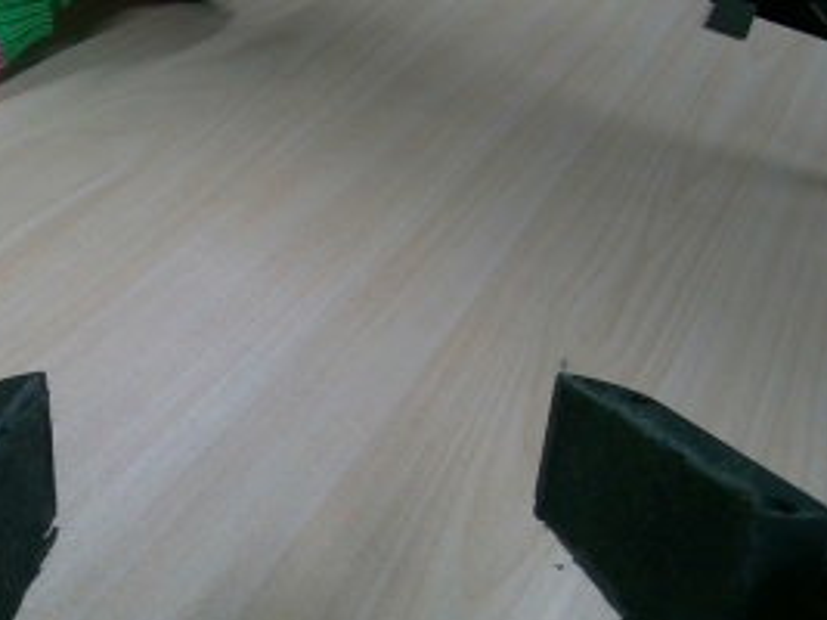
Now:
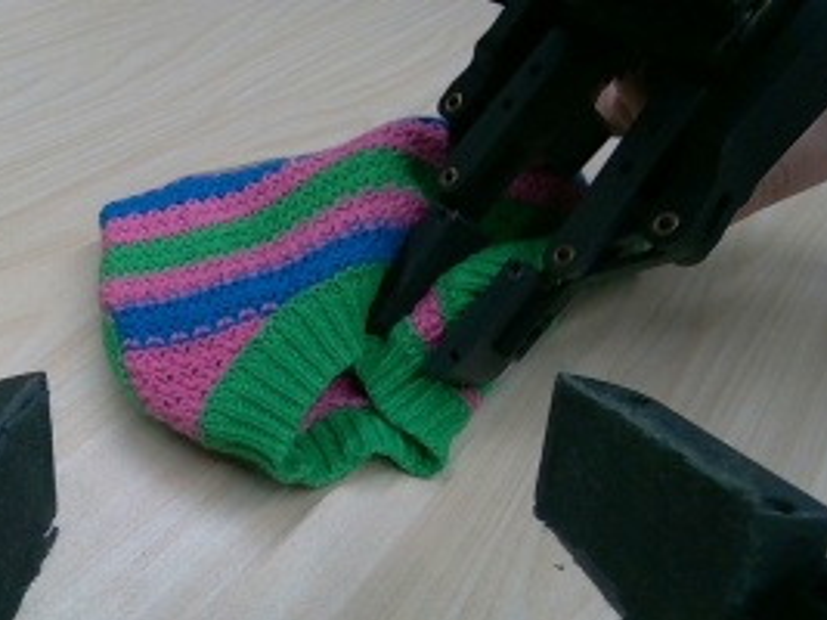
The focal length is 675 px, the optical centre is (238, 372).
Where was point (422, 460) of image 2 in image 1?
moved
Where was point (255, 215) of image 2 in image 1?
moved
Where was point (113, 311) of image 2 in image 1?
moved
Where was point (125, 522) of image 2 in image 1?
hidden
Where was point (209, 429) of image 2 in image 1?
moved
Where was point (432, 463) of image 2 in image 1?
moved
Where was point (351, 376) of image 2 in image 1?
moved
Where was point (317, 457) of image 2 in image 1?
moved
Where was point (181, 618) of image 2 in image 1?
[83, 603]
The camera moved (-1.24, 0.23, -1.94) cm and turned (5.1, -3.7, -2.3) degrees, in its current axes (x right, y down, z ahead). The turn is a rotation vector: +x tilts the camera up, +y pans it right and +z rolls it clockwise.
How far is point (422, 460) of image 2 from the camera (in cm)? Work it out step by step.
Same point in image 1: it moved, so can't triangulate
Depth ~ 18.9 cm
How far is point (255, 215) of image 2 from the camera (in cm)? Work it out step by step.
Same point in image 1: it moved, so can't triangulate
Depth ~ 20.7 cm
